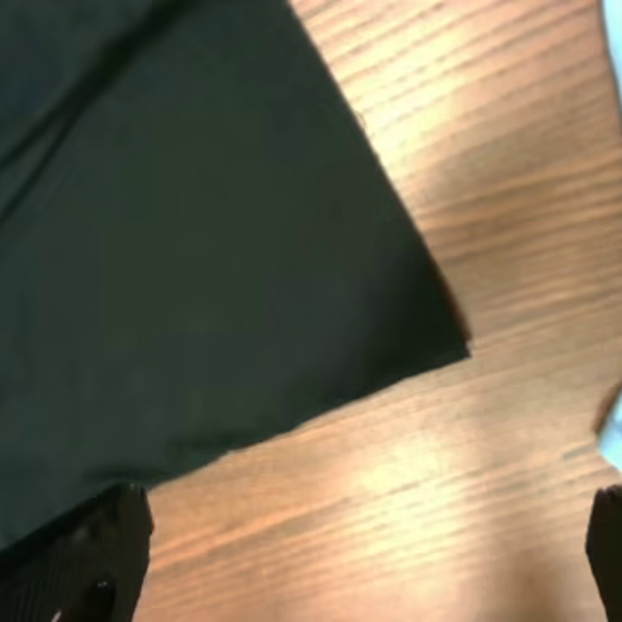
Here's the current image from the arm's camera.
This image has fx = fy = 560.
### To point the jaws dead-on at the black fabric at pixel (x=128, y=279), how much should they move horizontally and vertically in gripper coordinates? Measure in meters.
Left 0.147 meters, then down 0.054 meters

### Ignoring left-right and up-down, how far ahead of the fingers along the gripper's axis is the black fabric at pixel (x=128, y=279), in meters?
About 0.244 meters

